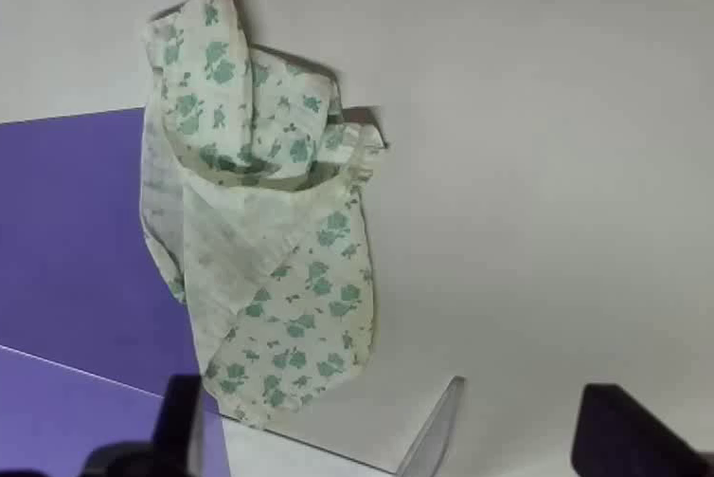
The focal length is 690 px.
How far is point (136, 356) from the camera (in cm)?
54.0
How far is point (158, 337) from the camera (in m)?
0.535
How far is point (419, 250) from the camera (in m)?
0.522
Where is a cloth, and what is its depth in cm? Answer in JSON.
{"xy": [257, 162], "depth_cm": 47.1}
